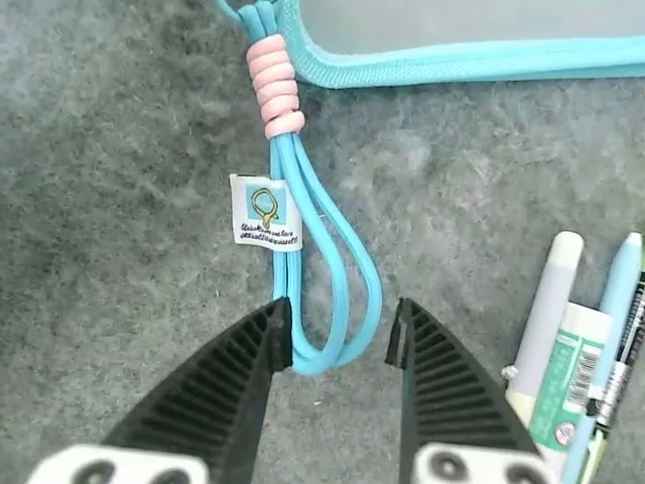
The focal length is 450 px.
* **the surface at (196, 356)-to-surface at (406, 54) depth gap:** 8cm
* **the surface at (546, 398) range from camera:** 19cm
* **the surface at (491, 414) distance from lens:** 9cm
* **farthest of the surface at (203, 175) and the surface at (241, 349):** the surface at (203, 175)
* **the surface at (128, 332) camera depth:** 18cm
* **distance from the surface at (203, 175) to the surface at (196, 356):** 10cm
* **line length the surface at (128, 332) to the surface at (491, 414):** 15cm
